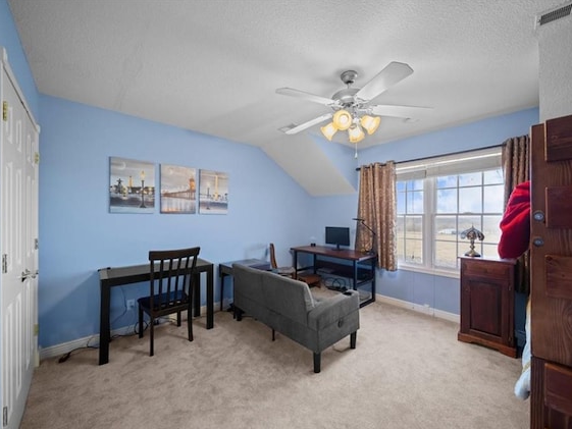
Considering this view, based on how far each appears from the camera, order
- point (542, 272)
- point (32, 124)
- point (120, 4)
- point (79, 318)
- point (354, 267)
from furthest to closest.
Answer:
point (354, 267), point (79, 318), point (32, 124), point (120, 4), point (542, 272)

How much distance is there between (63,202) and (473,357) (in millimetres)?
4342

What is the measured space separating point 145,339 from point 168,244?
1103 millimetres

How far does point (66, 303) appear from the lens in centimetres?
263

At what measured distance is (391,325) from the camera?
302cm

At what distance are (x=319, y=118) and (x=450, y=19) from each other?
108 centimetres

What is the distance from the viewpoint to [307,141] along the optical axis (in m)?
3.71

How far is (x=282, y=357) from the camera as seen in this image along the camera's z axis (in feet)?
7.88

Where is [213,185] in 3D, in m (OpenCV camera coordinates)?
(-1.04, -0.42, 3.68)

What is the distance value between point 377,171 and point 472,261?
6.05 feet

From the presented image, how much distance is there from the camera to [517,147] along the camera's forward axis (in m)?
2.54

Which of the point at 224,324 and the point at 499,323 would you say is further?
the point at 224,324

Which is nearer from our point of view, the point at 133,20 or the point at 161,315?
the point at 133,20

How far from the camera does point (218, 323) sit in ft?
10.5

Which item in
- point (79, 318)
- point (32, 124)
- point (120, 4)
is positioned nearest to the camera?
point (120, 4)

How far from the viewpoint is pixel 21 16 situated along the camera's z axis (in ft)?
5.06

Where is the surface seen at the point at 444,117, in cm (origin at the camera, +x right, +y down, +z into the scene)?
(190, -116, 285)

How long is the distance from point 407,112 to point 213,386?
2750 mm

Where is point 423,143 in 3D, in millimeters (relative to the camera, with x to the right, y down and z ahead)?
(1986, -1024, 3426)

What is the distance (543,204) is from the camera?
30.1 inches

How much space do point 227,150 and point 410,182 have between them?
2.85m

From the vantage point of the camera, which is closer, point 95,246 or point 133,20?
point 133,20

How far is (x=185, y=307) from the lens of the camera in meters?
2.72
